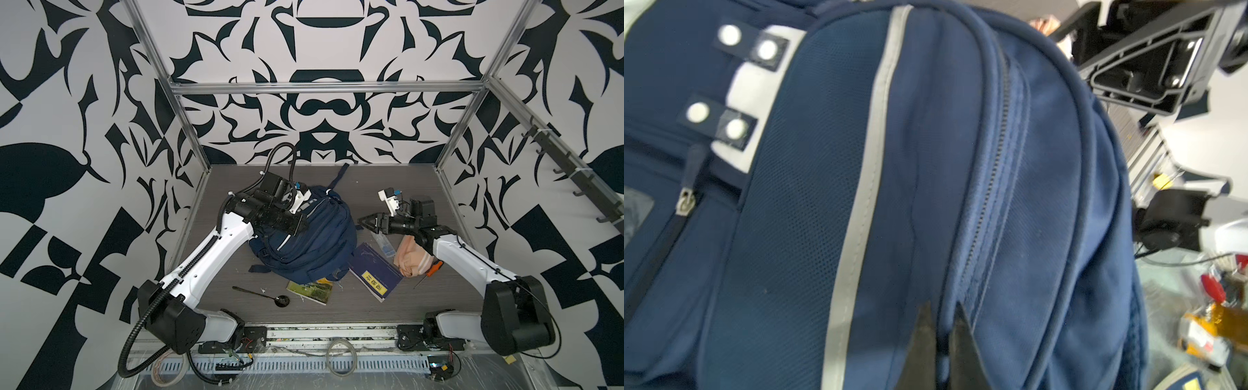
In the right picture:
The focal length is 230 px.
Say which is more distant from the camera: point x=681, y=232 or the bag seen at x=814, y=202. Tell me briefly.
Point x=681, y=232 sits farther back.
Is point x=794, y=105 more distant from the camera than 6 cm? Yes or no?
Yes.
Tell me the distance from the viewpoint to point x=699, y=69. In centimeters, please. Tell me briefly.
Estimated at 15.9 cm.
